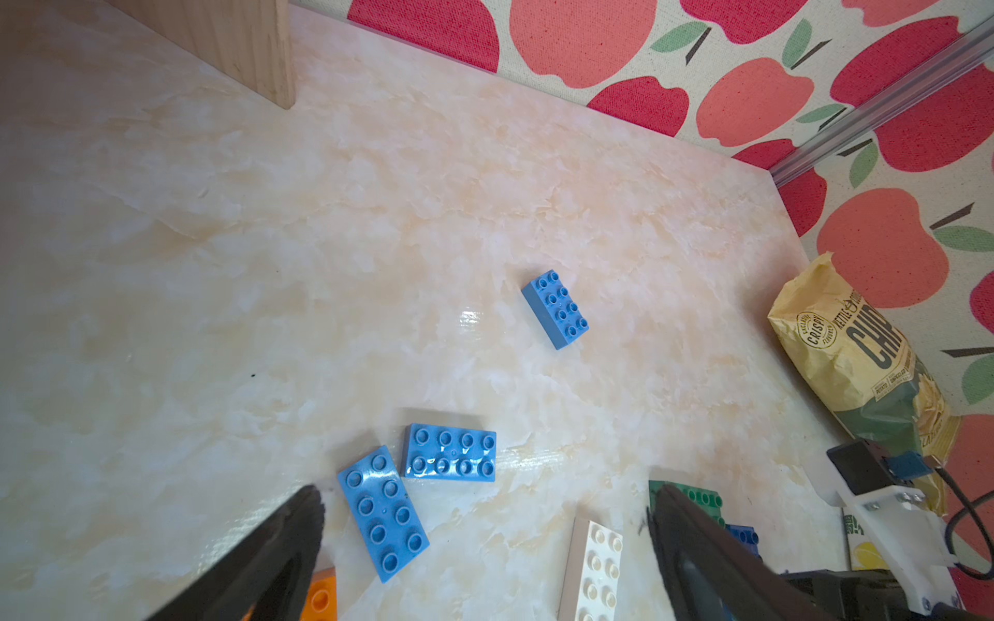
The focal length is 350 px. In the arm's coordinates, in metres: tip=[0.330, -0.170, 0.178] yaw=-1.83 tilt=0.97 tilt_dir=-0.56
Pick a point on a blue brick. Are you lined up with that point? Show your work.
Blue brick: pixel (395, 537)
Where the gripper would land if it went straight down: (398, 487)
Gap right in the image ≈ 0.002 m
Gap up in the image ≈ -0.025 m
Image right, in the arm's axes = (cos(yaw), sin(yaw)) = (cos(-1.83), sin(-1.83)) = (-0.256, -0.967)
Image up, in the arm's axes = (-sin(yaw), cos(yaw)) = (0.967, -0.256)
Move = gap right * image right + gap up * image up = 0.002 * (-0.256, -0.967) + (-0.025) * (0.967, -0.256) = (-0.025, 0.004) m
Goal = tip + move = (0.330, -0.170) + (-0.025, 0.004) = (0.305, -0.166) m
Distance to move = sqrt((-0.025)^2 + 0.004^2) = 0.025 m
Lined up (within 0.02 m)? 0.025 >= 0.02, so no
